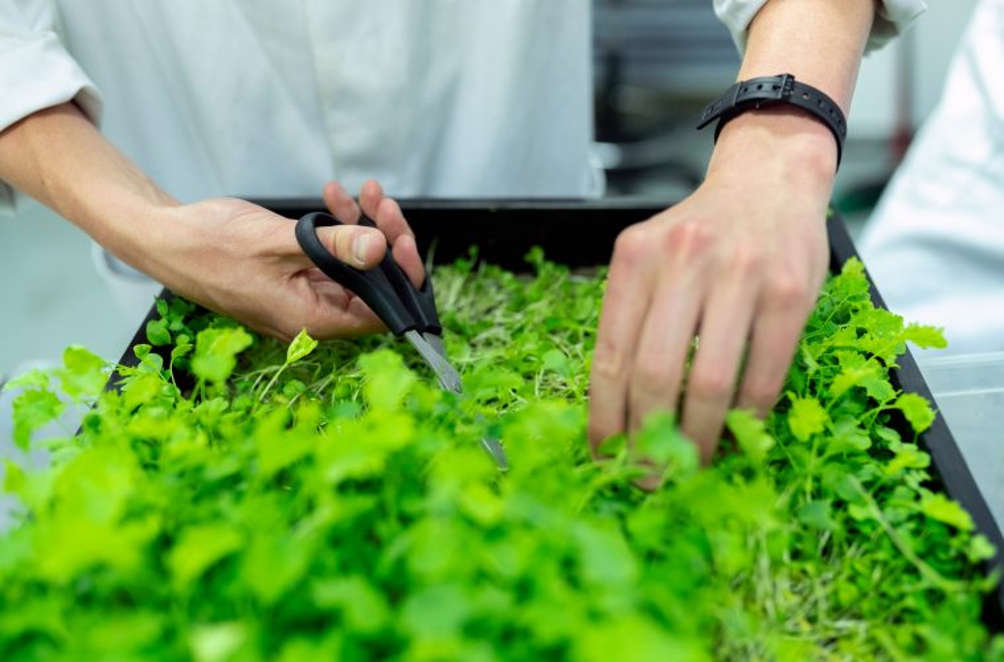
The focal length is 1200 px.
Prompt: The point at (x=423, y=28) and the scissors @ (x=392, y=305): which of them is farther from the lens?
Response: point at (x=423, y=28)

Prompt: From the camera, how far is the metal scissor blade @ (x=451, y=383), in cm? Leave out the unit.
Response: 62.7

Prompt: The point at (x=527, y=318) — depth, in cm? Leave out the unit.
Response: 72.9

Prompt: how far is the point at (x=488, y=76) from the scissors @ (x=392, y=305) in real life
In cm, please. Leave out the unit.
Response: 25.1

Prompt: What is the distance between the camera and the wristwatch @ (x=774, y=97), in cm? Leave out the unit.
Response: 61.6

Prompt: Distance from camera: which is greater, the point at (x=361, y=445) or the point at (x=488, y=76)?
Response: point at (x=488, y=76)

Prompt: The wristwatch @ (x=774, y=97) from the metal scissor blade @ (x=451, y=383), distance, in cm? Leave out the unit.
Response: 22.3

